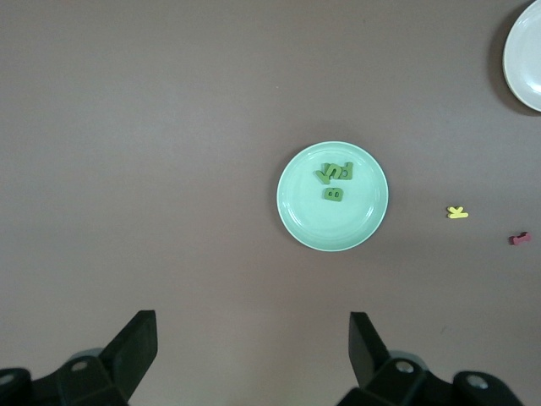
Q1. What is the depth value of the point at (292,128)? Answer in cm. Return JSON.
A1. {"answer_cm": 60.0}

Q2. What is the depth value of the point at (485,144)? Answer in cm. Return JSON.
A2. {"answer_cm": 59.2}

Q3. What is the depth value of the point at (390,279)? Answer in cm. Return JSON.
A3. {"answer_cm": 63.7}

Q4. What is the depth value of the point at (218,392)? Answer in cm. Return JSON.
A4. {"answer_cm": 68.7}

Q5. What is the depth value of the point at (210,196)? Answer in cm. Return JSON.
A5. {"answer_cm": 62.3}

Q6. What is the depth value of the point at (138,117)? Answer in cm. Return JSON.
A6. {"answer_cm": 60.5}

